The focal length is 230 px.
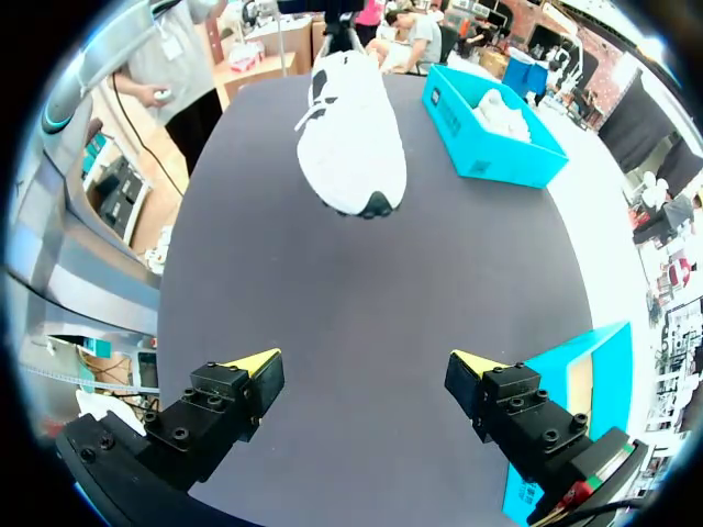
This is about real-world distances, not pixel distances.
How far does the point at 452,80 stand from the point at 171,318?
942 mm

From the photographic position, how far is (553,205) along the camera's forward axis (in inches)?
18.78

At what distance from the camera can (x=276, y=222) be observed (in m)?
0.391

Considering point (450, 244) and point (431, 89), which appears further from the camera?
point (431, 89)

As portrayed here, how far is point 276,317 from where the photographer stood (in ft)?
1.095

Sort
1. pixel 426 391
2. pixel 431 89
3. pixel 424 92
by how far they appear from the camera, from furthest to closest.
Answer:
pixel 424 92 > pixel 431 89 > pixel 426 391

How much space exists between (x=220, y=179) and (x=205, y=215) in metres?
0.100

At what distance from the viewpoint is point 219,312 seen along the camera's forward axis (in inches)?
12.86

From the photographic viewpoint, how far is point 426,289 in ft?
1.206

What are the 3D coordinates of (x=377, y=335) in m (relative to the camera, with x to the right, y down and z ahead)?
(0.016, 0.098, 0.337)

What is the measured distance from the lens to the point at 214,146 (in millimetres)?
460

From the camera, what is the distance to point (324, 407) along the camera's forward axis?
0.293 meters

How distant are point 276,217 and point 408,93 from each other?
605 mm

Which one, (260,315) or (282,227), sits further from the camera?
(282,227)

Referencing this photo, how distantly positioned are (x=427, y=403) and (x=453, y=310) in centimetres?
15.6

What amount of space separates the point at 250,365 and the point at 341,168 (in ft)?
0.557

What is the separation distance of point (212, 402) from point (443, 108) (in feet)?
2.153

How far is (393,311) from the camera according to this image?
351 mm

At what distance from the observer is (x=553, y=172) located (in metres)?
0.422

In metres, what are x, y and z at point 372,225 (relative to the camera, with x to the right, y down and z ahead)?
(0.011, -0.078, 0.400)

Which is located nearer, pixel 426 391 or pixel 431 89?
pixel 426 391

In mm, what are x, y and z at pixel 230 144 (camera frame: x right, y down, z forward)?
(-359, -330, 464)

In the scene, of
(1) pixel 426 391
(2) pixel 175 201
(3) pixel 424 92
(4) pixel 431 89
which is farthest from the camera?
(2) pixel 175 201
